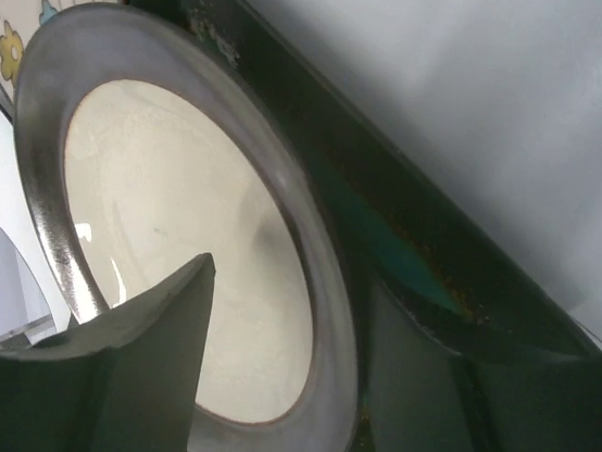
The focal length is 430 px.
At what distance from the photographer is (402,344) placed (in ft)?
0.299

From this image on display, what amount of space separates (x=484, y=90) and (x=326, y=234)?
5.3cm

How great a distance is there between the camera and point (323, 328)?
0.430ft

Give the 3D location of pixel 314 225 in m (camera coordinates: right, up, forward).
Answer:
(0.003, 0.000, 0.113)

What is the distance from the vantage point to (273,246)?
13.7 centimetres

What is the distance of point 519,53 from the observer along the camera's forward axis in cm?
9.9

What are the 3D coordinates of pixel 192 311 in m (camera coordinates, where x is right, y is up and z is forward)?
(-0.031, -0.024, 0.121)

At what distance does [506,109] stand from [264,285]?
92 millimetres

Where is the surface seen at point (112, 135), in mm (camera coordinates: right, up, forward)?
(-80, 38, 175)

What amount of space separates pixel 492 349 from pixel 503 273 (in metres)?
0.035

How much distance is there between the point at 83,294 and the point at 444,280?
20.5cm

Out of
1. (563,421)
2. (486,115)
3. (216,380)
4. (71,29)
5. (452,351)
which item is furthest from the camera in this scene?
(216,380)

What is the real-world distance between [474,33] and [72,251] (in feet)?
0.720

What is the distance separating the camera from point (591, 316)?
0.346 feet

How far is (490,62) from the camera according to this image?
103 mm

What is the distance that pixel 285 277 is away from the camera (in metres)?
0.139

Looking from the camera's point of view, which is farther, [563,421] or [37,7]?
[37,7]

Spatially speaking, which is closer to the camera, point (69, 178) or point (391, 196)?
point (391, 196)

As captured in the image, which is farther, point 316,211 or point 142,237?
point 142,237

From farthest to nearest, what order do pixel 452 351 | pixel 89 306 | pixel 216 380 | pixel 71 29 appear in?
pixel 89 306 → pixel 216 380 → pixel 71 29 → pixel 452 351

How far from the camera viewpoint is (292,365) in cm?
15.3

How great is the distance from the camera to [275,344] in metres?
0.157

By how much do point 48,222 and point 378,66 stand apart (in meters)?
0.195
